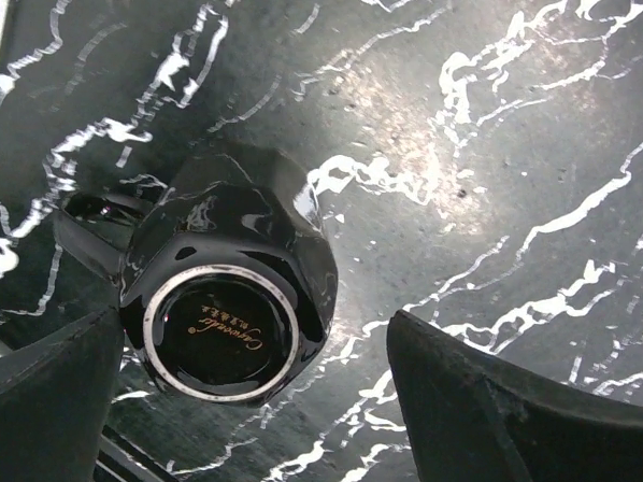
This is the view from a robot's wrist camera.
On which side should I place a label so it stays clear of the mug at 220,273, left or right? Right.
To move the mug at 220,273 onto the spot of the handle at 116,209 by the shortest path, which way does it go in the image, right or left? Left.
